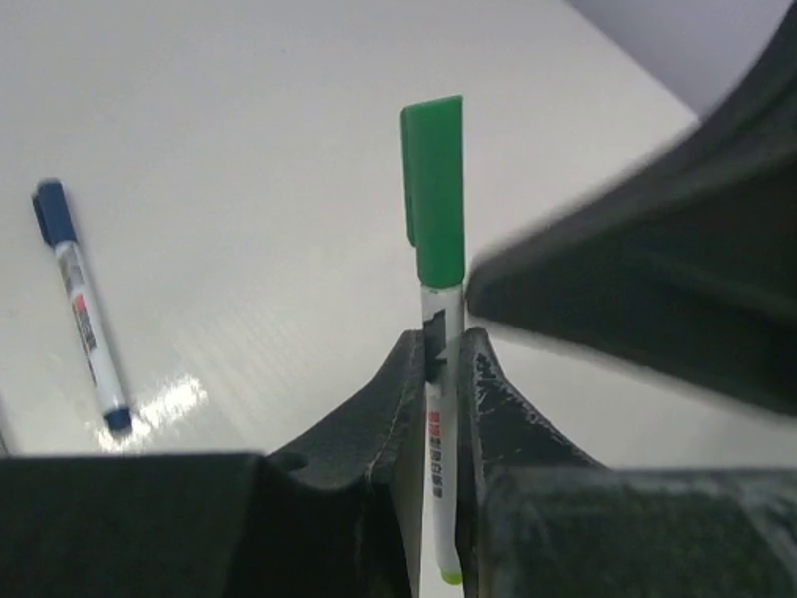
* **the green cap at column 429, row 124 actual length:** 0.04 m
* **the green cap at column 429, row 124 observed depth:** 0.12 m
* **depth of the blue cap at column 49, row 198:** 0.31 m
